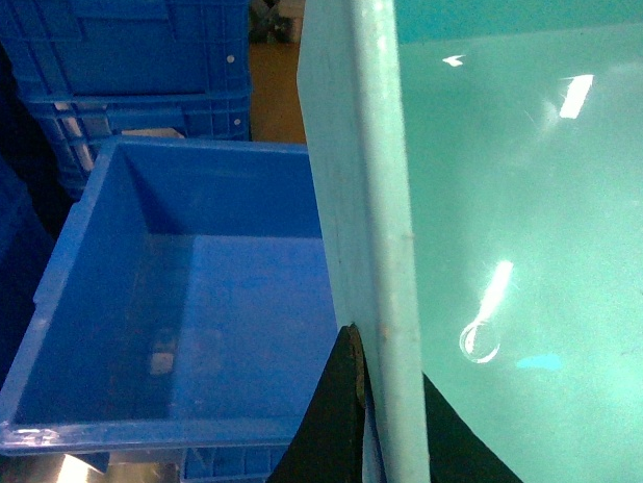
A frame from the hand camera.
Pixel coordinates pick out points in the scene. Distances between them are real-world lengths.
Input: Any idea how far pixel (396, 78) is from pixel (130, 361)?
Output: The actual distance between pixel (396, 78) and pixel (130, 361) is close to 0.540 m.
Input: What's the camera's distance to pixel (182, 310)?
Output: In camera coordinates, pixel (182, 310) has a depth of 0.558 m.
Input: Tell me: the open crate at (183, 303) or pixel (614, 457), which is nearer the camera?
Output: Of the two, the open crate at (183, 303) and pixel (614, 457), the one nearest the camera is pixel (614, 457).
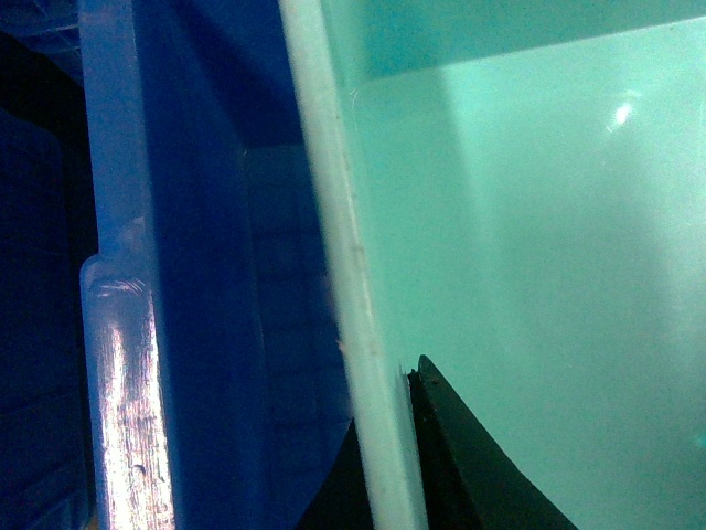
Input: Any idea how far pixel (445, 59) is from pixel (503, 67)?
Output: The actual distance between pixel (445, 59) and pixel (503, 67) is close to 0.021 m.
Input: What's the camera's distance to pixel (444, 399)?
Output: In camera coordinates, pixel (444, 399) has a depth of 0.082 m.
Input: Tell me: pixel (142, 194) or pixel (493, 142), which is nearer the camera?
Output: Of the two, pixel (142, 194) and pixel (493, 142), the one nearest the camera is pixel (142, 194).
